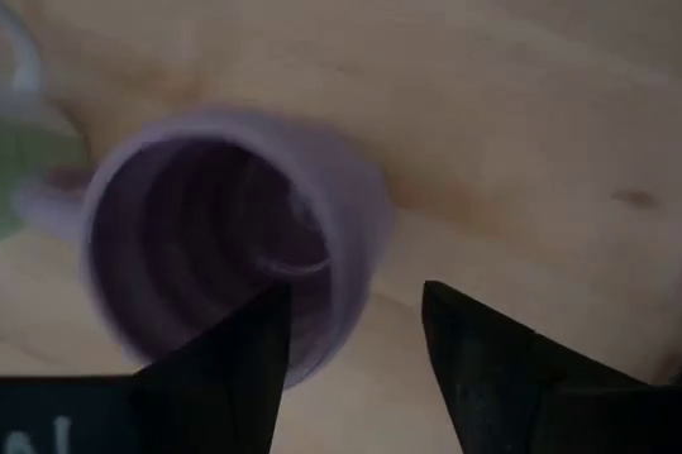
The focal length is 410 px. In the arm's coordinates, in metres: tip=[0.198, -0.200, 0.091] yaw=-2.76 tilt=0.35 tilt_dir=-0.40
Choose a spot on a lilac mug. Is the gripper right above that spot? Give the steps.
Lilac mug: at (230, 240)
Going straight down, the gripper lands at: (367, 297)
Gap right in the picture: about -0.066 m
Gap up in the picture: about 0.008 m
Picture right, in the arm's axes = (cos(yaw), sin(yaw)) = (cos(-2.76), sin(-2.76)) = (-0.928, -0.372)
Picture up, in the arm's axes = (-sin(yaw), cos(yaw)) = (0.372, -0.928)
Move = gap right * picture right + gap up * picture up = -0.066 * (-0.928, -0.372) + 0.008 * (0.372, -0.928) = (0.064, 0.017) m
Goal = tip + move = (0.198, -0.200) + (0.064, 0.017) = (0.262, -0.183) m
Distance to move = sqrt(0.064^2 + 0.017^2) = 0.066 m
Lined up (within 0.02 m)? 0.066 >= 0.02, so no
